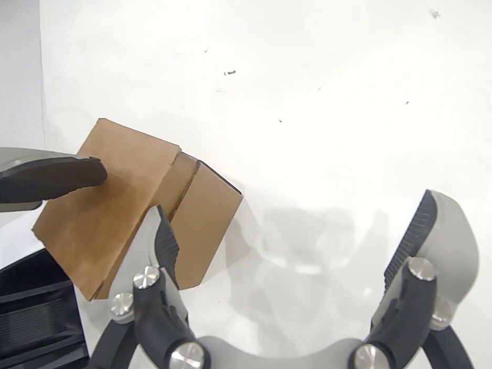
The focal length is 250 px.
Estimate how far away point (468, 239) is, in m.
0.074
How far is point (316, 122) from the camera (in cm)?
22.2
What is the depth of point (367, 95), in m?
0.223
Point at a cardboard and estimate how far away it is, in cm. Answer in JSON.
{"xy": [88, 228], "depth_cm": 12.4}
